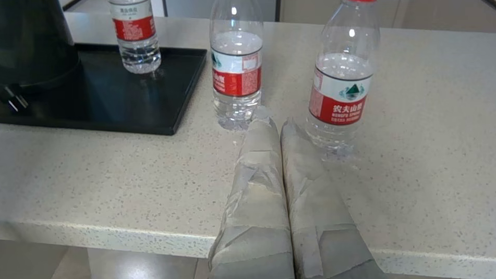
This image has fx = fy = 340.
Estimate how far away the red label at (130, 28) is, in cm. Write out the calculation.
Real size ≈ 5.8 cm
Edges: (115, 30), (154, 27)
Apparent size = √((154 - 115)² + (30 - 27)²) = 39 px
Distance = focal length × real size / apparent size = 340 × 5.8 / 39 = 50.6 cm
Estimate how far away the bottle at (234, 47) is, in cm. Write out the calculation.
Real size ≈ 5.8 cm
Edges: (210, 47), (261, 47)
Apparent size = 261 - 210 = 51 px
Distance = focal length × real size / apparent size = 340 × 5.8 / 51 = 38.7 cm
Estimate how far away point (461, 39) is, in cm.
69.7
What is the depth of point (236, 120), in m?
0.44
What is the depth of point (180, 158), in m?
0.41
